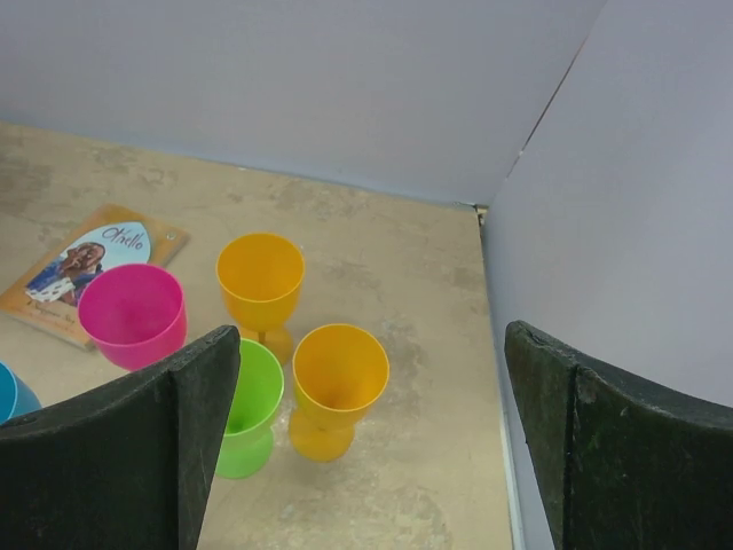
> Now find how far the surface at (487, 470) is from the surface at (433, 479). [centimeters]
approx. 6.9 cm
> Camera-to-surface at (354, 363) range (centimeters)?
approx. 44.1 cm
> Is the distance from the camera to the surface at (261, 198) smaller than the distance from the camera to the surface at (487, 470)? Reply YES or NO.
NO
